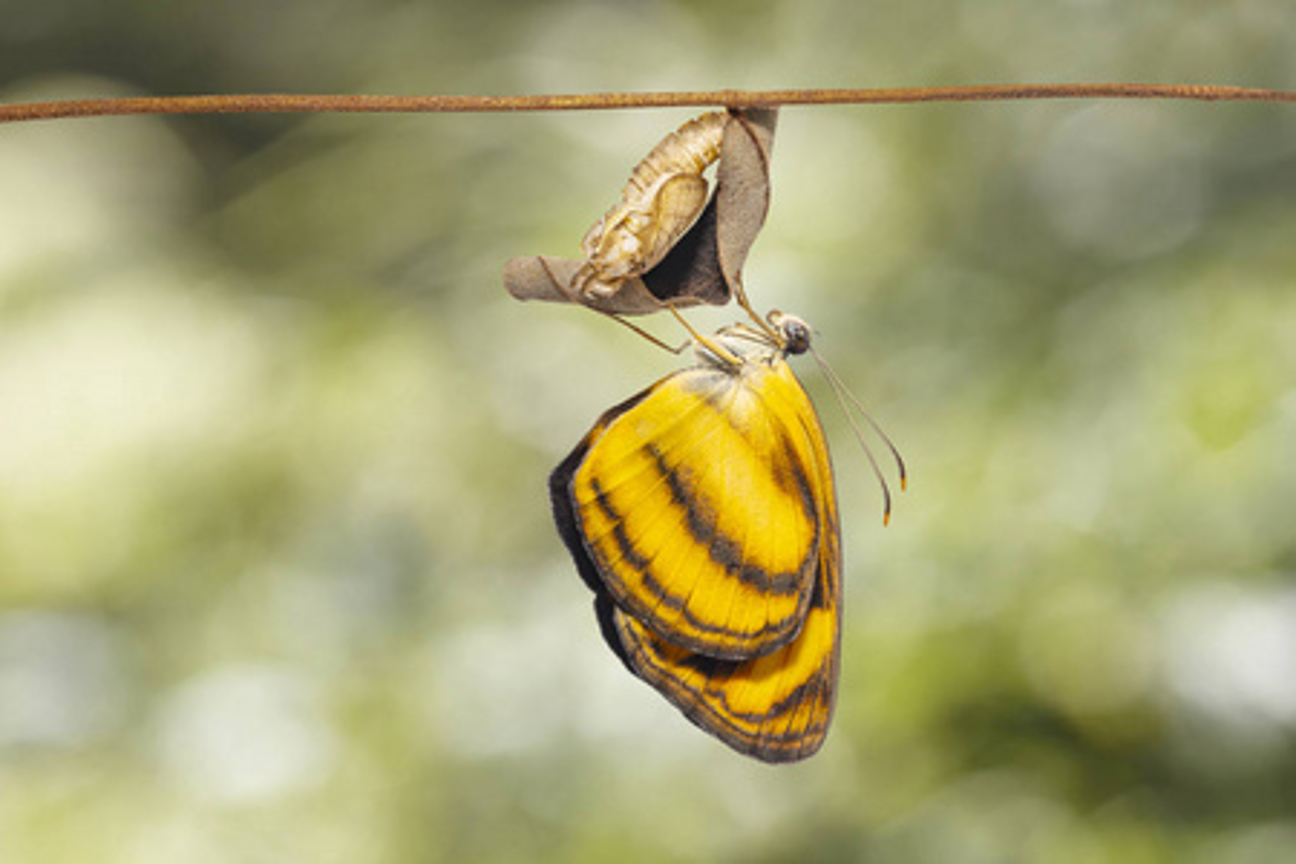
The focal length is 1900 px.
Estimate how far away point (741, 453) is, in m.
0.129
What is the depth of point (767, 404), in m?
0.129
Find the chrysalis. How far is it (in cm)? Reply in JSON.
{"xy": [652, 208], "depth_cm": 11.6}
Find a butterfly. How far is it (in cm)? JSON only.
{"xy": [718, 542], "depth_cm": 12.8}
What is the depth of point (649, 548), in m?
0.126
